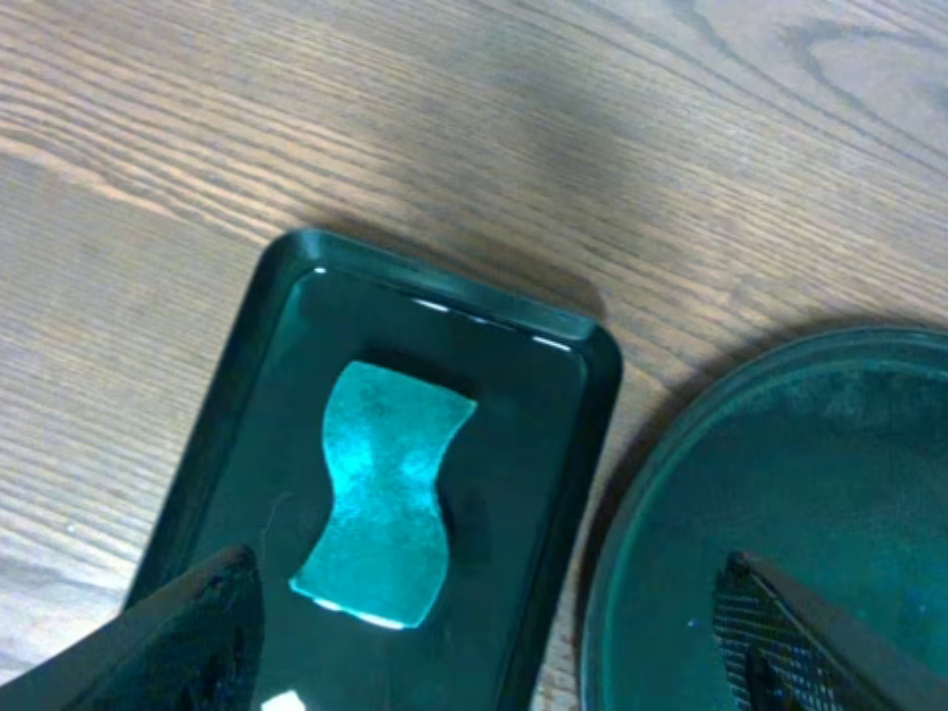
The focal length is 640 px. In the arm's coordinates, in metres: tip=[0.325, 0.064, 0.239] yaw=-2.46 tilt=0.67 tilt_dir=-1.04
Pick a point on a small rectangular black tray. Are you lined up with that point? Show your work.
Small rectangular black tray: pixel (546, 386)
Spot straight below the gripper: (432, 515)
Offset right in the image ≈ 0.061 m
Offset up in the image ≈ 0.069 m
Image right, in the arm's axes = (cos(yaw), sin(yaw)) = (cos(-2.46), sin(-2.46)) = (-0.777, -0.630)
Image up, in the arm's axes = (-sin(yaw), cos(yaw)) = (0.630, -0.777)
Move = offset right · image right + offset up · image up = 0.061 · (-0.777, -0.630) + 0.069 · (0.630, -0.777) = (-0.004, -0.092) m
New position = tip + move = (0.325, 0.064) + (-0.004, -0.092) = (0.321, -0.028) m
Length of the move = √((-0.004)² + (-0.092)²) = 0.092 m
Lined up (within 0.02 m)? 0.092 ≥ 0.02, so no
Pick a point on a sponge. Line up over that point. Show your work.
Sponge: pixel (378, 492)
Spot straight below the gripper: (432, 515)
Offset right in the image ≈ -0.027 m
Offset up in the image ≈ 0.011 m
Image right, in the arm's axes = (cos(yaw), sin(yaw)) = (cos(-2.46), sin(-2.46)) = (-0.777, -0.630)
Image up, in the arm's axes = (-sin(yaw), cos(yaw)) = (0.630, -0.777)
Move = offset right · image right + offset up · image up = -0.027 · (-0.777, -0.630) + 0.011 · (0.630, -0.777) = (0.028, 0.008) m
New position = tip + move = (0.325, 0.064) + (0.028, 0.008) = (0.353, 0.072) m
Length of the move = √(0.028² + 0.008²) = 0.029 m
Lined up before moving (within 0.02 m)? 0.029 ≥ 0.02, so no
